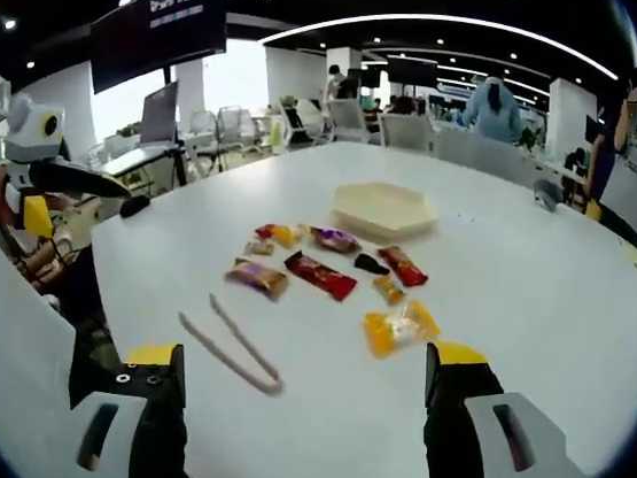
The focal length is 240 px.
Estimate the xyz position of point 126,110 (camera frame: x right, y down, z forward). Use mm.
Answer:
(-3167, -2128, 2665)

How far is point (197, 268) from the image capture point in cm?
32.4

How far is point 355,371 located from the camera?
199 millimetres

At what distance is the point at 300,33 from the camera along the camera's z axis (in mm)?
4012

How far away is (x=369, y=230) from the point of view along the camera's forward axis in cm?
39.1

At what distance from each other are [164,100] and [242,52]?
16.259 feet

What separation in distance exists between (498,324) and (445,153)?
3.247ft

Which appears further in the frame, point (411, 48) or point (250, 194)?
point (411, 48)

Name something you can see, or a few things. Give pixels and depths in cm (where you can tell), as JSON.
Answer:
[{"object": "yellow packet", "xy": [399, 326], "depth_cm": 22.5}, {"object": "cream hexagonal container", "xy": [383, 208], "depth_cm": 48.1}, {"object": "scattered wrapped snacks", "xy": [323, 276], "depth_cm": 29.7}, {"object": "white round table", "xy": [531, 293]}]

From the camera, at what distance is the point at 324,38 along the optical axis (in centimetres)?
432.1

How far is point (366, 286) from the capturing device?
0.30 metres

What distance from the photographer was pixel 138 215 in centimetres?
47.9

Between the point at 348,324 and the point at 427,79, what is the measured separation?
9.770 feet

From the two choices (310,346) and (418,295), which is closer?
(310,346)

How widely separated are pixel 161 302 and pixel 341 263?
0.826 feet

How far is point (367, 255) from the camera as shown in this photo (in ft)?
1.12

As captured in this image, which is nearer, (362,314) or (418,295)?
(362,314)

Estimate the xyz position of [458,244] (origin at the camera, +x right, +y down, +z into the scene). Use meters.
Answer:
(0.248, 0.010, 0.379)
